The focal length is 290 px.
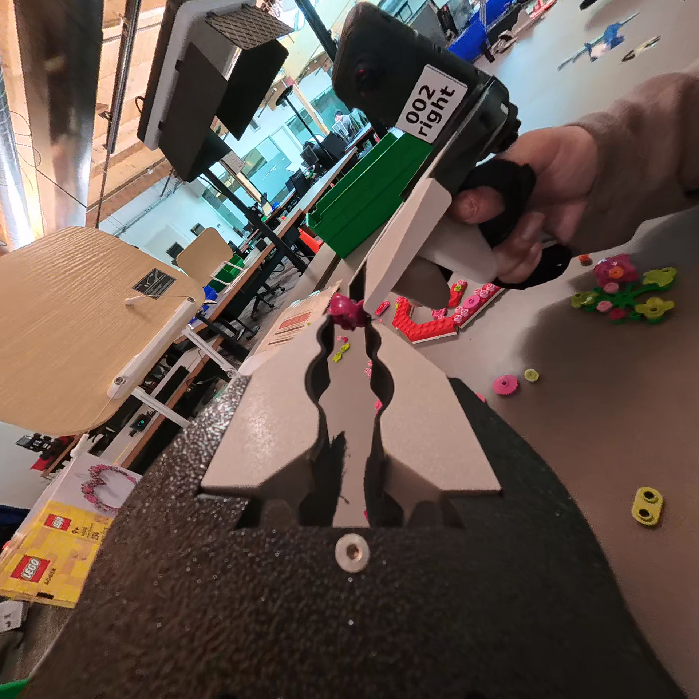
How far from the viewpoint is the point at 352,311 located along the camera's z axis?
13.2 cm

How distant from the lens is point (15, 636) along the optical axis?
270.2 centimetres

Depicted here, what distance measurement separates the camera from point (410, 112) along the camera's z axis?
0.194 meters

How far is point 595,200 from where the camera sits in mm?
167

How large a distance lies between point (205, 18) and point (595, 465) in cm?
68.4

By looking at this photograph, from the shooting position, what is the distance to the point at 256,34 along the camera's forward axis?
1.501ft

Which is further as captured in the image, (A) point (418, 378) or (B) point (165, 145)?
(B) point (165, 145)

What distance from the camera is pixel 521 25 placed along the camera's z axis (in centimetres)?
104.3

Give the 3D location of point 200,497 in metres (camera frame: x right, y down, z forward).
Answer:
(-0.031, 0.031, 0.062)

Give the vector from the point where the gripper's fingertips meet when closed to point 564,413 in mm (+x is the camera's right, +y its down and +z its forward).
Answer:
(126, 53, 19)

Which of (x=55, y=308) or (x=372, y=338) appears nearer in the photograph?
(x=372, y=338)

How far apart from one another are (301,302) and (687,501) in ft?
1.996

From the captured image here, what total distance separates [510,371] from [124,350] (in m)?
0.488

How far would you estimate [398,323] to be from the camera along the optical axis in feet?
1.070

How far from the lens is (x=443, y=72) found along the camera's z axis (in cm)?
17.3

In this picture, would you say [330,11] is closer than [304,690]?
No

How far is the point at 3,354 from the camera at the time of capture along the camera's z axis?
1.130ft

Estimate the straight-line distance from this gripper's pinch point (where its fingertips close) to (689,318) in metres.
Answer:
0.186

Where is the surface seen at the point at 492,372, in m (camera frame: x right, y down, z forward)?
(0.108, 0.017, 0.221)

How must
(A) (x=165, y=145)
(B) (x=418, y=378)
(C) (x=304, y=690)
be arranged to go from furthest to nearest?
1. (A) (x=165, y=145)
2. (B) (x=418, y=378)
3. (C) (x=304, y=690)

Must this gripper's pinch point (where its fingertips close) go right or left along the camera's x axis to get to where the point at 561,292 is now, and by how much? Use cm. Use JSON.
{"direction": "right", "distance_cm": 16.2}

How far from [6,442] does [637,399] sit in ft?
25.059

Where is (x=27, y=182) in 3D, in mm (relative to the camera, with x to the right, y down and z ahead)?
(-3647, -1886, 3321)

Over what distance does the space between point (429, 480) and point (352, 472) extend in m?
0.201

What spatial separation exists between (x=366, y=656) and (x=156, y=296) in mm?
587

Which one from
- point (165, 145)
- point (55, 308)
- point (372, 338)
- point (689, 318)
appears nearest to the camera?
point (372, 338)

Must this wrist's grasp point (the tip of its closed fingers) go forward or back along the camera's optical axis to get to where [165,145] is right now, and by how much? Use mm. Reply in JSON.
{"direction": "forward", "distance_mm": 415}
